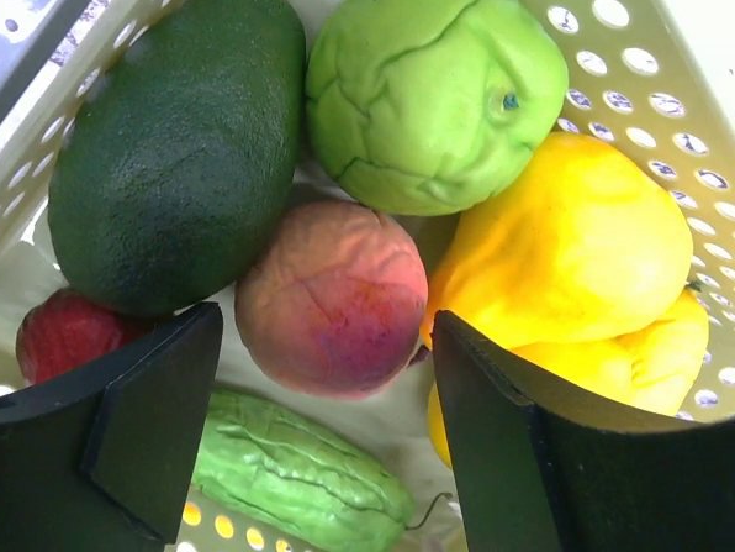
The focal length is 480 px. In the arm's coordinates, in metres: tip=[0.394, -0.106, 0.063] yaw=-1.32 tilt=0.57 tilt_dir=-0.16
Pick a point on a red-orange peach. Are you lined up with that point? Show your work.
Red-orange peach: at (332, 295)
Where the gripper would land: (323, 322)
Error right in the image ≈ 0.000 m
Error up in the image ≈ 0.016 m
Image right, in the arm's axes = (cos(yaw), sin(yaw)) = (cos(-1.32), sin(-1.32)) = (0.248, -0.969)
Image up, in the arm's axes = (-sin(yaw), cos(yaw)) = (0.969, 0.248)
Move = error right × image right + error up × image up = 0.000 × (0.248, -0.969) + 0.016 × (0.969, 0.248) = (0.016, 0.004) m
Target = tip + move = (0.394, -0.106) + (0.016, 0.004) = (0.410, -0.102) m
Distance to move = √(0.016² + 0.004²) = 0.016 m
Lined up (within 0.02 m)? 0.016 < 0.02, so yes
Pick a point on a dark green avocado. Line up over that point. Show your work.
Dark green avocado: at (179, 143)
Where the gripper would land: (323, 322)
Error right in the image ≈ -0.035 m
Error up in the image ≈ 0.056 m
Image right, in the arm's axes = (cos(yaw), sin(yaw)) = (cos(-1.32), sin(-1.32)) = (0.248, -0.969)
Image up, in the arm's axes = (-sin(yaw), cos(yaw)) = (0.969, 0.248)
Move = error right × image right + error up × image up = -0.035 × (0.248, -0.969) + 0.056 × (0.969, 0.248) = (0.046, 0.048) m
Target = tip + move = (0.394, -0.106) + (0.046, 0.048) = (0.440, -0.058) m
Distance to move = √(0.046² + 0.048²) = 0.066 m
Lined up already (within 0.02 m)? 0.066 ≥ 0.02, so no
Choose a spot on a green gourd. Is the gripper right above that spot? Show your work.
Green gourd: at (290, 478)
Where the gripper would land: (323, 322)
Error right in the image ≈ -0.012 m
Error up in the image ≈ -0.066 m
Image right, in the arm's axes = (cos(yaw), sin(yaw)) = (cos(-1.32), sin(-1.32)) = (0.248, -0.969)
Image up, in the arm's axes = (-sin(yaw), cos(yaw)) = (0.969, 0.248)
Move = error right × image right + error up × image up = -0.012 × (0.248, -0.969) + (-0.066) × (0.969, 0.248) = (-0.067, -0.005) m
Target = tip + move = (0.394, -0.106) + (-0.067, -0.005) = (0.327, -0.111) m
Distance to move = √((-0.067)² + (-0.005)²) = 0.067 m
Lined up (within 0.02 m)? 0.067 ≥ 0.02, so no
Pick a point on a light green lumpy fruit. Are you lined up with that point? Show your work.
Light green lumpy fruit: at (434, 84)
Where the gripper would land: (323, 322)
Error right in the image ≈ 0.021 m
Error up in the image ≈ 0.070 m
Image right, in the arm's axes = (cos(yaw), sin(yaw)) = (cos(-1.32), sin(-1.32)) = (0.248, -0.969)
Image up, in the arm's axes = (-sin(yaw), cos(yaw)) = (0.969, 0.248)
Move = error right × image right + error up × image up = 0.021 × (0.248, -0.969) + 0.070 × (0.969, 0.248) = (0.073, -0.003) m
Target = tip + move = (0.394, -0.106) + (0.073, -0.003) = (0.467, -0.109) m
Distance to move = √(0.073² + (-0.003)²) = 0.073 m
Lined up (within 0.02 m)? 0.073 ≥ 0.02, so no
